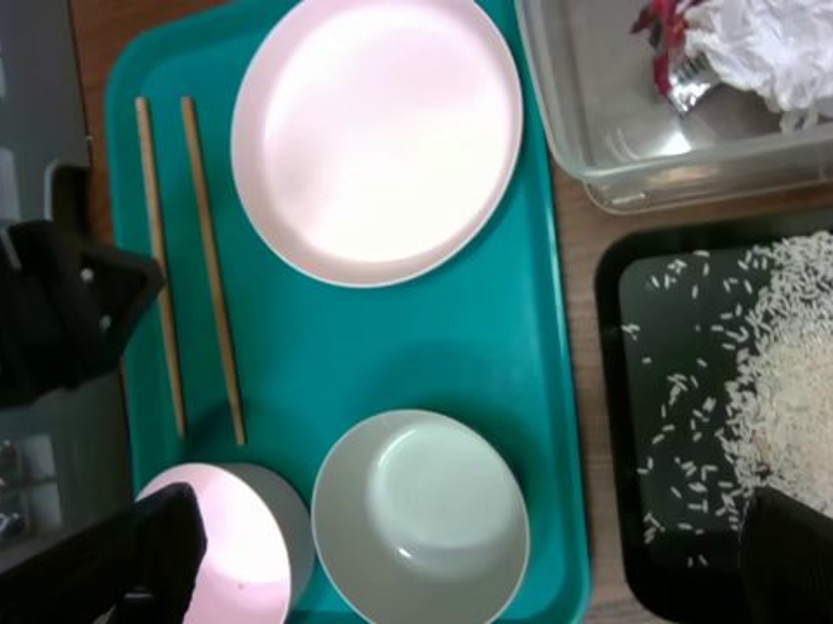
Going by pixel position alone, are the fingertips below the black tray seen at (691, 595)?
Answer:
No
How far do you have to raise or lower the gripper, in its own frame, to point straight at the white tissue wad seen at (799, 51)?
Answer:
Up: 7.3 centimetres
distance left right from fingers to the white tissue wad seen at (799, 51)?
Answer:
Right: 14.0 centimetres
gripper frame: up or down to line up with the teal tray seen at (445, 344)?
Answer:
Down
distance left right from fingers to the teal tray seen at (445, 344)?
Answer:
Left: 1.6 centimetres
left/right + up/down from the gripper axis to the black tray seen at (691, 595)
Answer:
Right: 11.7 centimetres, then down: 18.9 centimetres
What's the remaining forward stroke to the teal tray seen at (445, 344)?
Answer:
22.6 centimetres
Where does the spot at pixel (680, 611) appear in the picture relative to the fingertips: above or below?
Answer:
Below
